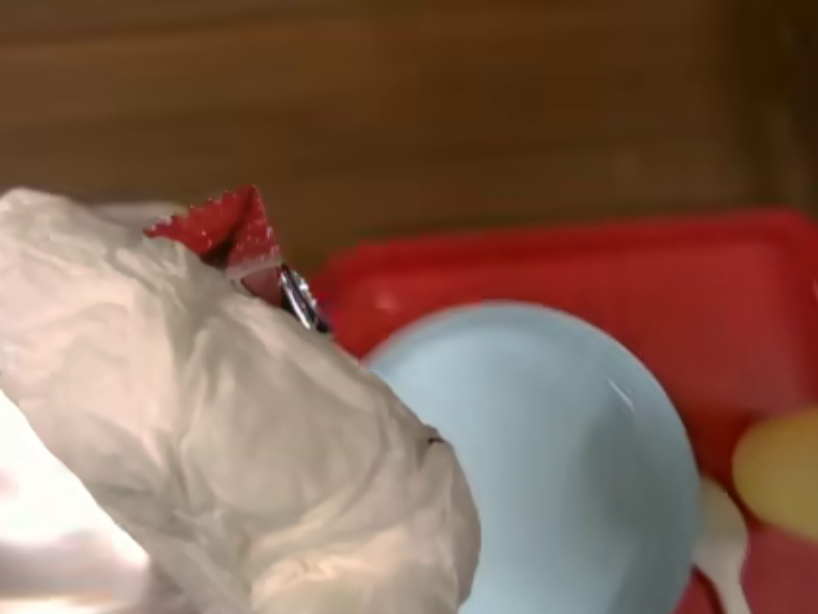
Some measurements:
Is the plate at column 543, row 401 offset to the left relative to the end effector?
no

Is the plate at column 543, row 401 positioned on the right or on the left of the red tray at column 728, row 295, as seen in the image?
left

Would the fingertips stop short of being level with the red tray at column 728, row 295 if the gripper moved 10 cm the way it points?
yes

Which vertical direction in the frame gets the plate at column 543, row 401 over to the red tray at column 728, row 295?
up

